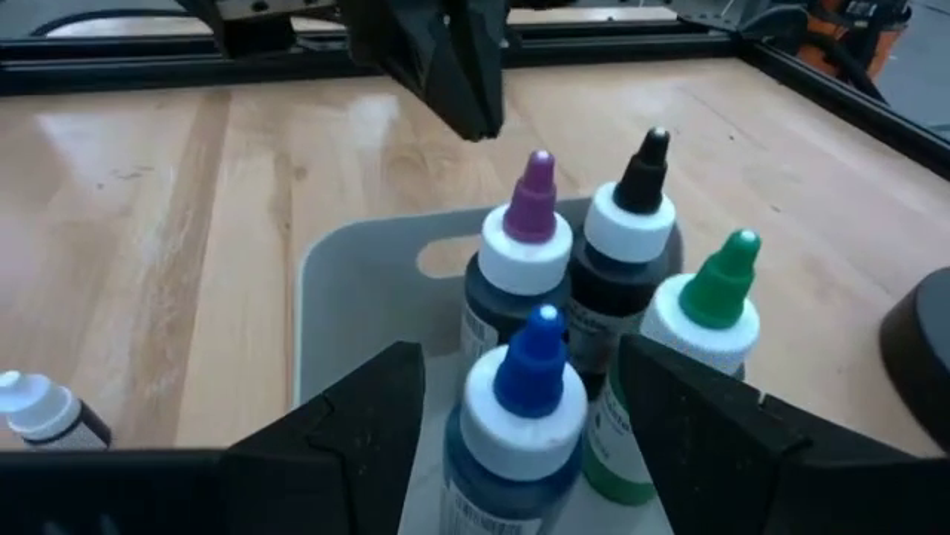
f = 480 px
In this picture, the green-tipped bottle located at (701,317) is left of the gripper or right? Right.
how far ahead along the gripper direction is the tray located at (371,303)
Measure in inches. 3 inches.
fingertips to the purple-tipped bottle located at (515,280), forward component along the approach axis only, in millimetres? 33 millimetres.
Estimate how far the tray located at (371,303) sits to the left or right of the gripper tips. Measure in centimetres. 5 centimetres to the left.
